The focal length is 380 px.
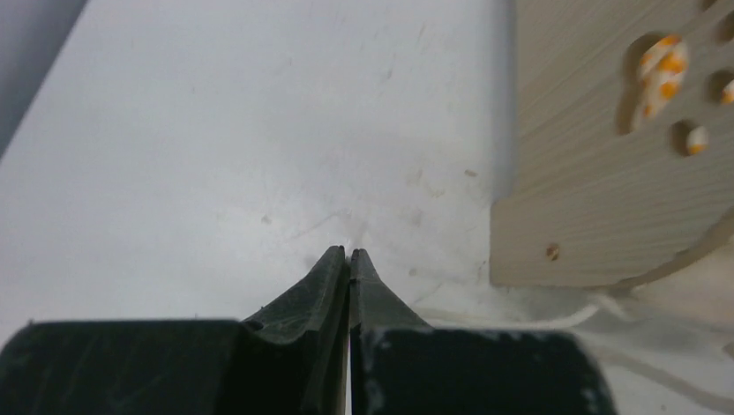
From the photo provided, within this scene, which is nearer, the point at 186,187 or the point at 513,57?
the point at 186,187

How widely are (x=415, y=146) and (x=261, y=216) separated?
157 millimetres

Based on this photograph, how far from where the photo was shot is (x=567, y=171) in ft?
0.818

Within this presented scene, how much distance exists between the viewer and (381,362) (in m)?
0.031

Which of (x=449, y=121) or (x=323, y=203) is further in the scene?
(x=449, y=121)

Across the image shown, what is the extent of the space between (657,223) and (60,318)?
0.410 metres

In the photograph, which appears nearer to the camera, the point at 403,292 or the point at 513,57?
the point at 403,292

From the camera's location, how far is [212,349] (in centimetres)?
3.2

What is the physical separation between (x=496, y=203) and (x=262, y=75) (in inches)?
9.95

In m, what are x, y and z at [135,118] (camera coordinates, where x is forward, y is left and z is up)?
(0.339, 0.208, 0.080)

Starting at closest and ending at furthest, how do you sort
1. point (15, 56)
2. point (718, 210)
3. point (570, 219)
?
point (718, 210) < point (570, 219) < point (15, 56)

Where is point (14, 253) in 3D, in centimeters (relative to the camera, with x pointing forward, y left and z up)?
(30.5, 28.9, -3.8)

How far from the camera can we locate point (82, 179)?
323 millimetres

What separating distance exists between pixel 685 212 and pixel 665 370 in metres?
0.271

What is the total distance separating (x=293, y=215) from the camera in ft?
1.111

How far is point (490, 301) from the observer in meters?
0.345

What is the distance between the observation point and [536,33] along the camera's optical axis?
309mm

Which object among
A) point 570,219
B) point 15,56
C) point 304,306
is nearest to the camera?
point 304,306

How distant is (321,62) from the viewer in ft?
1.218

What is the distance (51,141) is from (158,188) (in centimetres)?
10.2

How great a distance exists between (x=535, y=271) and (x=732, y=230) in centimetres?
13.1

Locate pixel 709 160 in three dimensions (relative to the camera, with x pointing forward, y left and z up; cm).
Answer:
(15.7, -14.1, 1.9)

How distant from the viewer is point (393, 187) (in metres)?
0.355
